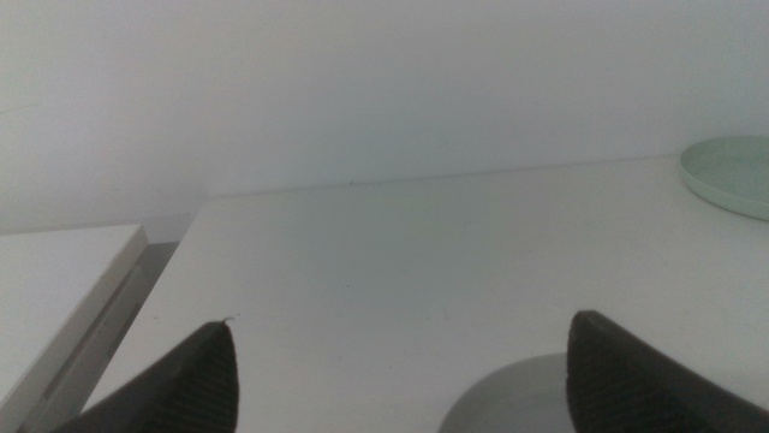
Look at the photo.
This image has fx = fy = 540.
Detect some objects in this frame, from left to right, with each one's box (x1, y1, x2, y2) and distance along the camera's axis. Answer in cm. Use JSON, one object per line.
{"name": "gray round plate", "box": [439, 354, 574, 433], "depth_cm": 34.2}
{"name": "light green plate", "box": [680, 136, 769, 220], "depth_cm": 59.4}

